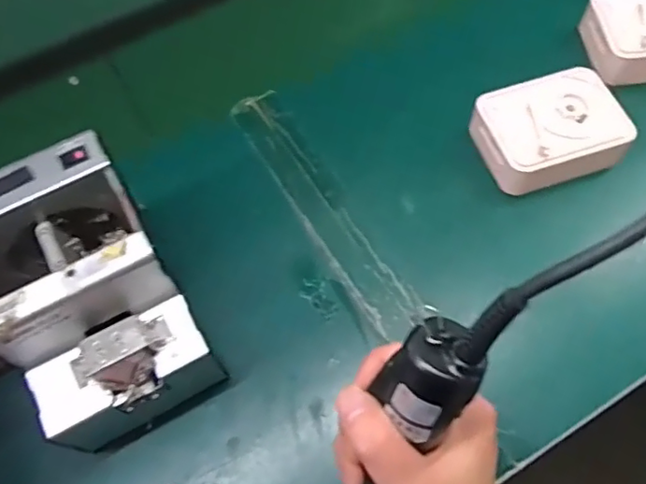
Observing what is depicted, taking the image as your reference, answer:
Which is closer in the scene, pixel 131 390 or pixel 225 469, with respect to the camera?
pixel 131 390

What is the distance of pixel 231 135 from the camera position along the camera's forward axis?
1.937ft

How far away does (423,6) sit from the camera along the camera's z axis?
0.751 meters

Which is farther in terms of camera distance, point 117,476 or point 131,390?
point 117,476

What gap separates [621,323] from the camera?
76.6 centimetres

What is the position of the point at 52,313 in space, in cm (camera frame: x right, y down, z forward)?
(-17.8, 4.7, 38.5)

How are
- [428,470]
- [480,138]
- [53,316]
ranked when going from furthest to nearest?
[480,138]
[53,316]
[428,470]

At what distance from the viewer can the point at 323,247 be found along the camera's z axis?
0.550 m

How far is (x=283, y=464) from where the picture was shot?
0.470m

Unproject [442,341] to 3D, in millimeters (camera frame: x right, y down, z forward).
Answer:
(52, 43, 251)

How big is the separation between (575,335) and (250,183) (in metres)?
0.488

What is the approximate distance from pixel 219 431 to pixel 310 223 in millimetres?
205

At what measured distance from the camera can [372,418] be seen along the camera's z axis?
0.897 feet

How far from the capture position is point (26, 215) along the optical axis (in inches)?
16.73

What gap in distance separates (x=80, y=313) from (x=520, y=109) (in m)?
0.422

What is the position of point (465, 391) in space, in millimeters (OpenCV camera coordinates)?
(64, 67, 261)

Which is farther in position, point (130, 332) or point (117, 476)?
point (117, 476)

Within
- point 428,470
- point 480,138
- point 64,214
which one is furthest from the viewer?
point 480,138

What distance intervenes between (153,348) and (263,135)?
0.269 m

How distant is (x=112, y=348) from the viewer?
0.413 meters

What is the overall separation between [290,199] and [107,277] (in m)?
0.222

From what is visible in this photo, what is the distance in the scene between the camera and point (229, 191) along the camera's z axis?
0.559 metres

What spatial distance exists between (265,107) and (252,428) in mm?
334
